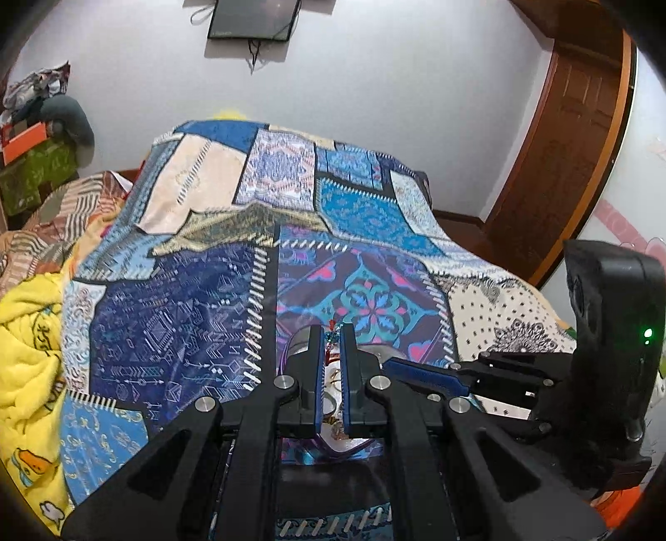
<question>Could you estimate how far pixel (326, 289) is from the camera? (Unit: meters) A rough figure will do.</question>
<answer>0.25</answer>
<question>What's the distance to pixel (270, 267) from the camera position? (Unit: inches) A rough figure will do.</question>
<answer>10</answer>
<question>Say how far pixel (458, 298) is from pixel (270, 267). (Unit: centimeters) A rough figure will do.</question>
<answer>23</answer>
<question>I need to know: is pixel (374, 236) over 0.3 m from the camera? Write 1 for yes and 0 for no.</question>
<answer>1</answer>
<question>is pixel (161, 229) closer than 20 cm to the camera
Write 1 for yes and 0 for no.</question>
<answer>0</answer>
